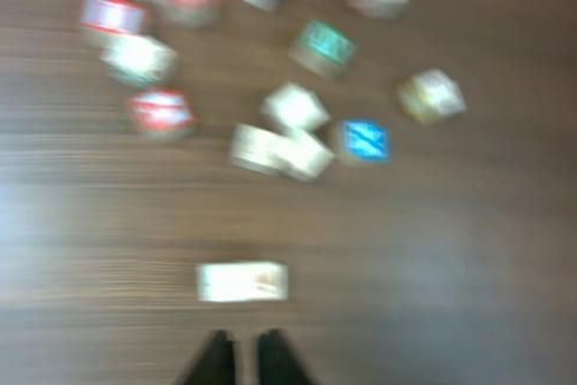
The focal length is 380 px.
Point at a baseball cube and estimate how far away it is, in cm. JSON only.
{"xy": [251, 281], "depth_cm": 31.5}
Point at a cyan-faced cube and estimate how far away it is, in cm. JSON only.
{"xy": [322, 51], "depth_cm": 35.2}
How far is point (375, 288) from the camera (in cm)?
36.9
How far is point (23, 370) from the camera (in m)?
0.310
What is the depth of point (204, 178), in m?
0.346
